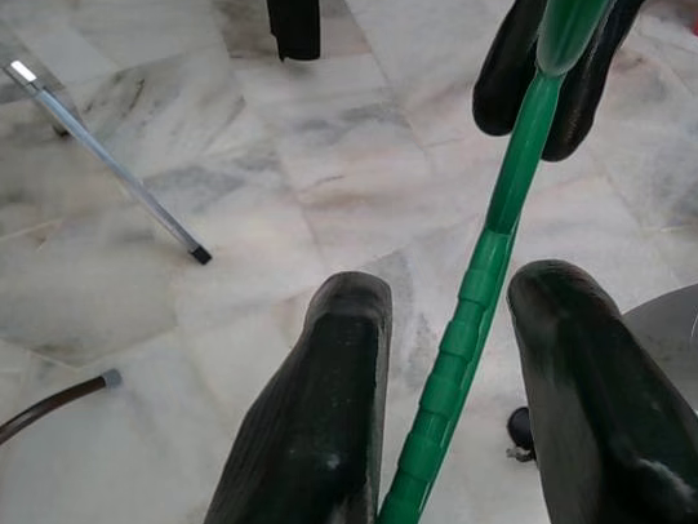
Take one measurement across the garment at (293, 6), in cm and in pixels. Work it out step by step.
True size ≈ 9.4 cm
Edge pixels: (268, 9), (318, 4)
Size in the image = sqrt((318 - 268)^2 + (9 - 4)^2) = 50 px
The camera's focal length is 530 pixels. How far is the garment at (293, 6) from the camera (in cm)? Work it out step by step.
Distance = focal length * true size / size in the image = 530 * 9.4 / 50 = 99.6 cm
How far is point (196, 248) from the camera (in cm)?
90.9
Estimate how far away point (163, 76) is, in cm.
112.4
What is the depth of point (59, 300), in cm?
89.6
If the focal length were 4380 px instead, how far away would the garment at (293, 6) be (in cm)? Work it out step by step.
Distance = focal length * true size / size in the image = 4380 * 9.4 / 50 = 823.4 cm
